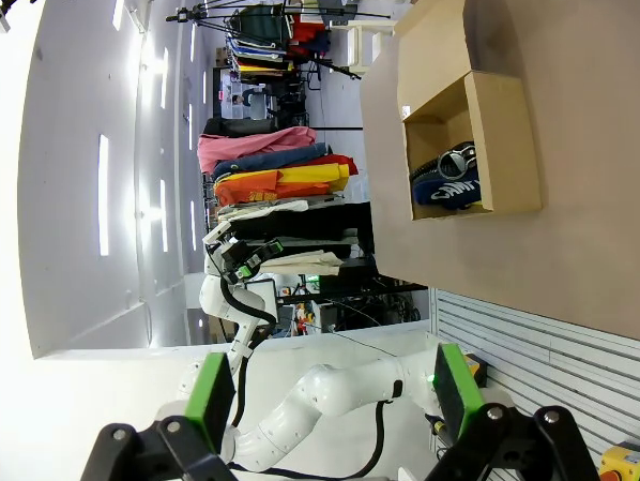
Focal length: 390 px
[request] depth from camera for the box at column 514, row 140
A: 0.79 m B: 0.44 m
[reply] B
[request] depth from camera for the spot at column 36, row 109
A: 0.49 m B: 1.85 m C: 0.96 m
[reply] B
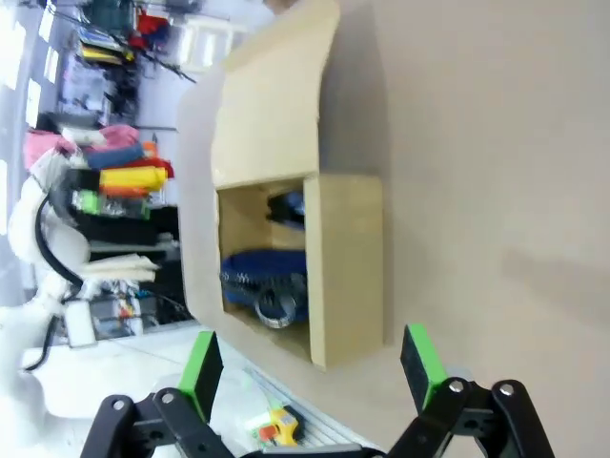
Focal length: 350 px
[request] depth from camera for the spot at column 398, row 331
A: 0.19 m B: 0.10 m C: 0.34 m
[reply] C
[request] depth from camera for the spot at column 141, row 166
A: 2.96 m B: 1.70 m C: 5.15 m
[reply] B
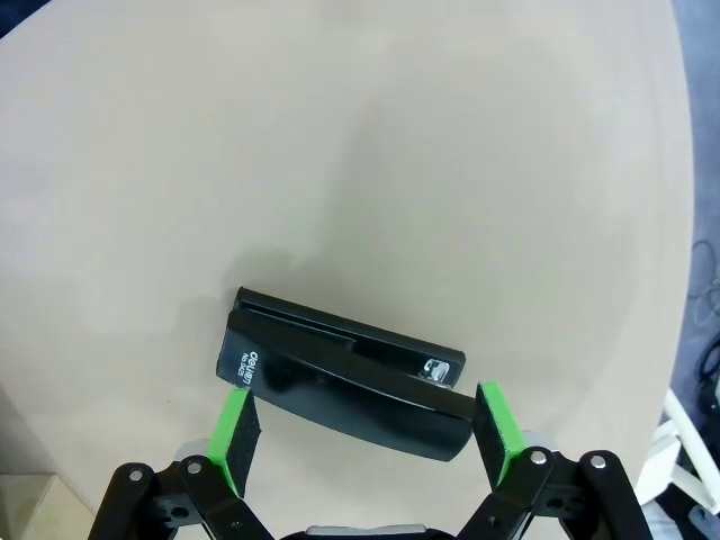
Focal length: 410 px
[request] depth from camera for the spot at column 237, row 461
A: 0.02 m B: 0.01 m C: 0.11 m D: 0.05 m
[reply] C
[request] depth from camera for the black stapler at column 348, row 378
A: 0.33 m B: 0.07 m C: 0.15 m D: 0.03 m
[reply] C
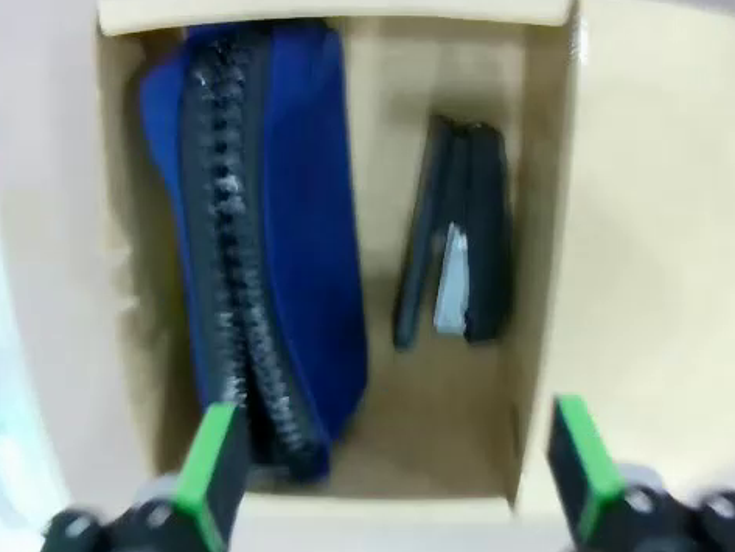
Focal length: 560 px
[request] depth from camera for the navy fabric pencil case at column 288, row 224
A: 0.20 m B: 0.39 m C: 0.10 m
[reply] A
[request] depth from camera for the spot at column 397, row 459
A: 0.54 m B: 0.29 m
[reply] B
